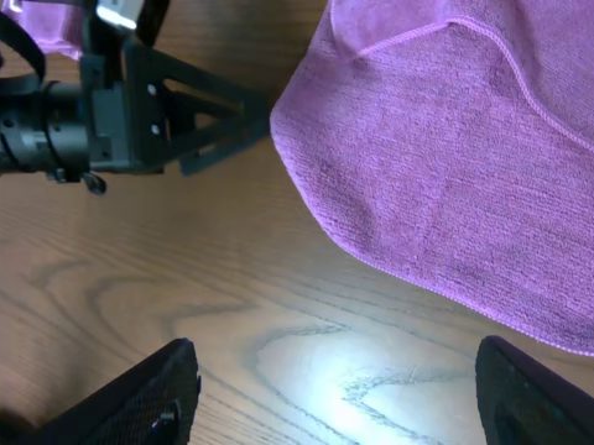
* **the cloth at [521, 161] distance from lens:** 0.245 m
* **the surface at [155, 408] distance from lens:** 0.077 m
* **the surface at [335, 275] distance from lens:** 0.304 m
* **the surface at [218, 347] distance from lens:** 0.353 m
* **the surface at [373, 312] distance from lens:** 0.287 m
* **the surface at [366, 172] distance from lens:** 0.297 m
